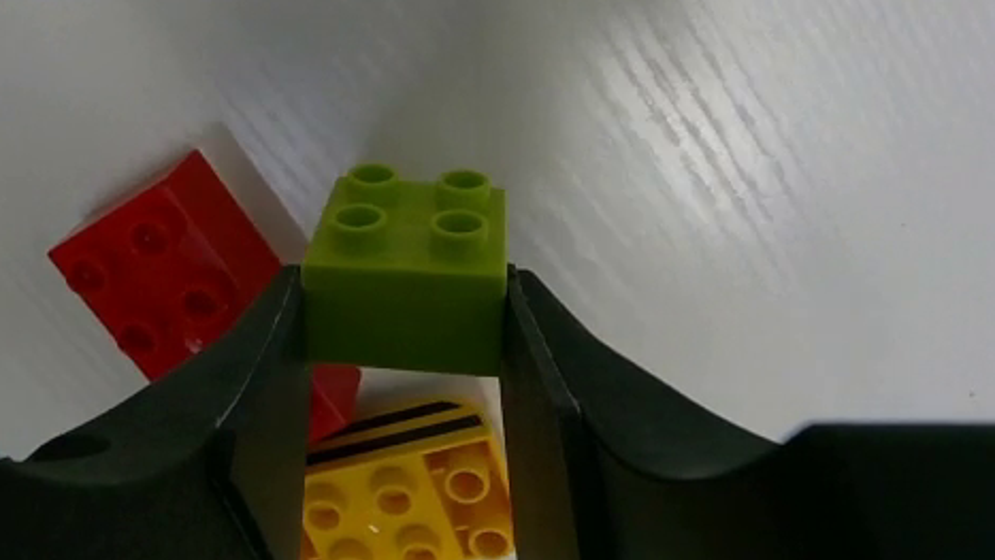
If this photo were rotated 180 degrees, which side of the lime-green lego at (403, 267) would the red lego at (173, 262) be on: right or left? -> right
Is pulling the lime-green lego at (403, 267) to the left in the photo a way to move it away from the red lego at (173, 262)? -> no
